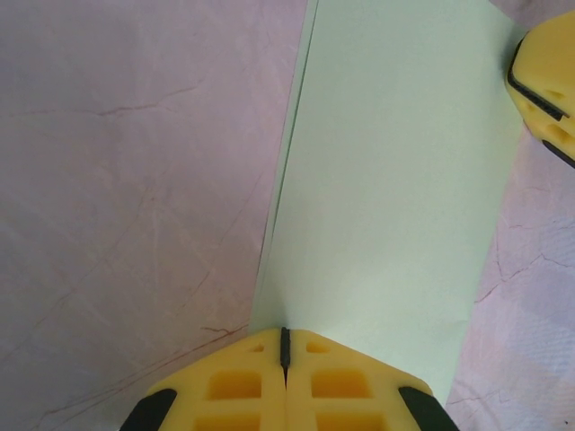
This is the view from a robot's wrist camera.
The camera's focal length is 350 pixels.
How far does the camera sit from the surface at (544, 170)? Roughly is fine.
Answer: It's roughly 15 cm from the lens.
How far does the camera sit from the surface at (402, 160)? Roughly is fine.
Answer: It's roughly 10 cm from the lens.
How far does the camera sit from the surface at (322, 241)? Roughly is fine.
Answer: It's roughly 9 cm from the lens.
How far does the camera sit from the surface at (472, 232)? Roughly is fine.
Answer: It's roughly 13 cm from the lens.
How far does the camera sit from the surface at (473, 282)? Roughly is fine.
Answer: It's roughly 14 cm from the lens.
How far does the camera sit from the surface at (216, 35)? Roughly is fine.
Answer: It's roughly 6 cm from the lens.
